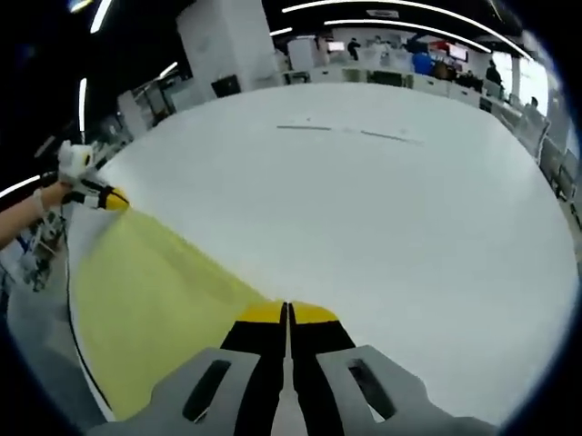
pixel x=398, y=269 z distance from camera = 0.13 m
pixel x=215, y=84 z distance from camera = 1.91 m
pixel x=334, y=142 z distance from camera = 0.29 m
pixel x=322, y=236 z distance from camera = 0.17 m
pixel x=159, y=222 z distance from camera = 0.23 m
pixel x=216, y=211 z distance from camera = 0.22 m
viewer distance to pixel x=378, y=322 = 0.11 m
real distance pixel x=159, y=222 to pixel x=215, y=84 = 2.51 m
